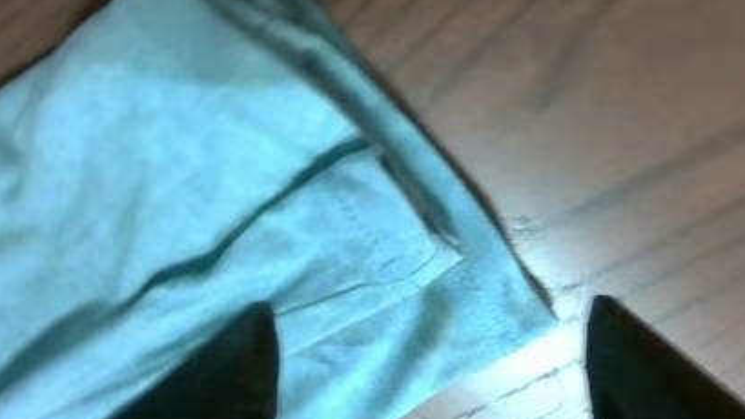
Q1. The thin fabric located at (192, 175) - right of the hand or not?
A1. No.

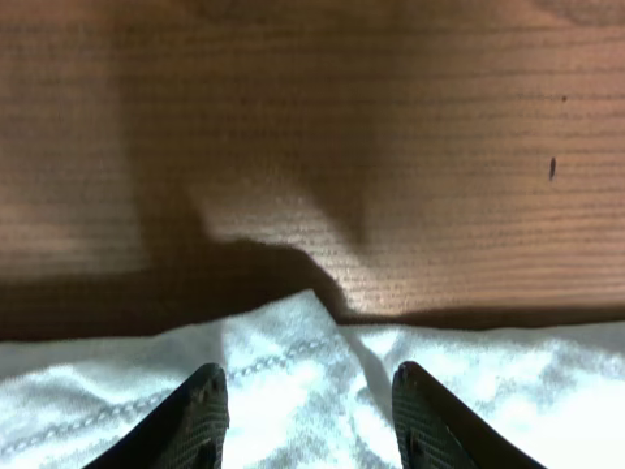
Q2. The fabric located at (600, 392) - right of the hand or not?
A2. Yes.

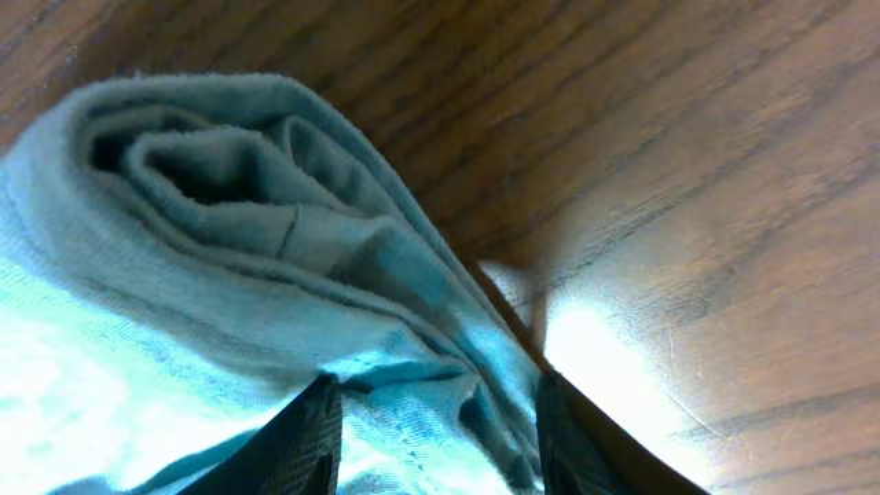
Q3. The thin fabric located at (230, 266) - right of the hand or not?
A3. No.

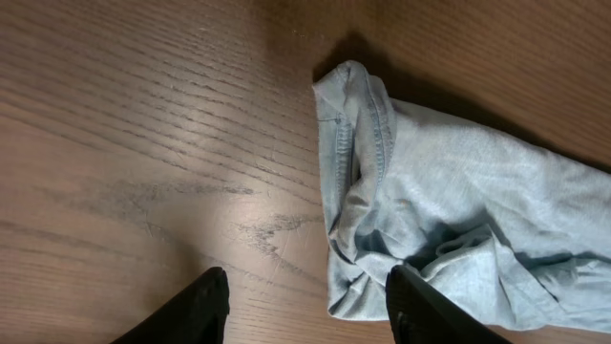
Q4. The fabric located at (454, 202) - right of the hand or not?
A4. Yes.

